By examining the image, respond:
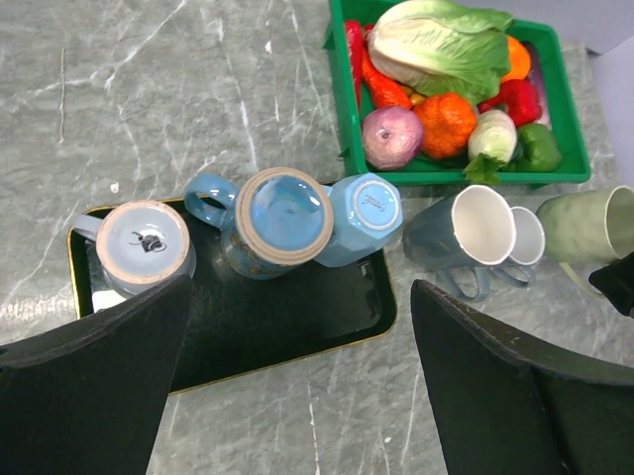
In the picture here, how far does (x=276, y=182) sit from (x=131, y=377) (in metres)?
0.232

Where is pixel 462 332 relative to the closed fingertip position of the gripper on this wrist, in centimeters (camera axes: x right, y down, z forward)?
(4.2, 0.5, -5.3)

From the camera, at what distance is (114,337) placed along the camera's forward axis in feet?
0.305

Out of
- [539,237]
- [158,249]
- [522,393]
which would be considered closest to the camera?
[522,393]

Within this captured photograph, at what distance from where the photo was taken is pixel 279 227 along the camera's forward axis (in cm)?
31.3

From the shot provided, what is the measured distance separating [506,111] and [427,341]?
0.499 meters

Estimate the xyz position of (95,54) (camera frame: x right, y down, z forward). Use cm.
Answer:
(-23.4, -19.7, 40.7)

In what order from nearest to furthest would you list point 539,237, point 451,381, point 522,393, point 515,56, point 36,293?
point 522,393 < point 451,381 < point 36,293 < point 539,237 < point 515,56

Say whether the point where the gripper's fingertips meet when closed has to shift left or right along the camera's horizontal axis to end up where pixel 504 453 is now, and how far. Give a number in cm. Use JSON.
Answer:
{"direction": "right", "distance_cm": 4.3}

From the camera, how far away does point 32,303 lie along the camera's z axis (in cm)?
34.6

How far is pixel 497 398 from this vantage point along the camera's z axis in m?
0.078

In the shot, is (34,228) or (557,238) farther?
(557,238)

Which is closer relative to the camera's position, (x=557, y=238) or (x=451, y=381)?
(x=451, y=381)

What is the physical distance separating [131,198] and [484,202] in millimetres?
368

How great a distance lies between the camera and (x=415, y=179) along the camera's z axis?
0.437 meters

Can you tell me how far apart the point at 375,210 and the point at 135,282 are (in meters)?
0.208

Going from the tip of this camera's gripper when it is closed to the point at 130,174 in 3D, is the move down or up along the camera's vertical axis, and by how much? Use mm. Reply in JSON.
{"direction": "up", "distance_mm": 85}

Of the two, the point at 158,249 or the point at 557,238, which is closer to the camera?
the point at 158,249

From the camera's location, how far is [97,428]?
0.087 meters

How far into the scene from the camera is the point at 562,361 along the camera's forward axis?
71 millimetres

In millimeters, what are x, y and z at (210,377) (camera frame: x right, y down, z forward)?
(-103, 135, 377)

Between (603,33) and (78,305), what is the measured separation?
0.891m

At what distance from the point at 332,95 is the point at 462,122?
16.4 centimetres

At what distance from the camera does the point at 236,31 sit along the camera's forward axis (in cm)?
46.9

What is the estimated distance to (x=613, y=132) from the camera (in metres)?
0.697

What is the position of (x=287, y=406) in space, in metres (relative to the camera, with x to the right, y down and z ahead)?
(-0.029, 0.173, 0.402)

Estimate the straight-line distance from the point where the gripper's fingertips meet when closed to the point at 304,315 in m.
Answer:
0.283
